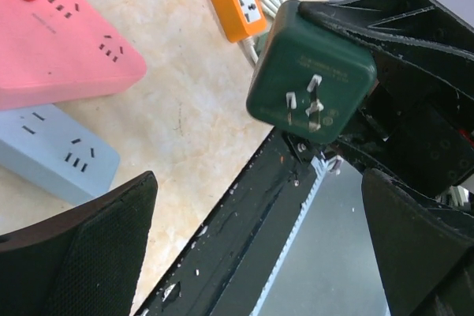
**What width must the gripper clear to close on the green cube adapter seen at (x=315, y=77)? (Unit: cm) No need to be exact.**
about 6 centimeters

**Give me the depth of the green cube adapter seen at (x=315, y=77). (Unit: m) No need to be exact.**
about 0.17 meters

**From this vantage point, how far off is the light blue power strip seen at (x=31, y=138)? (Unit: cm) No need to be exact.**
about 21 centimeters

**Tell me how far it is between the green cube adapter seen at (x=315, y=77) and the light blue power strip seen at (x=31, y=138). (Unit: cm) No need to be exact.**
about 18 centimeters

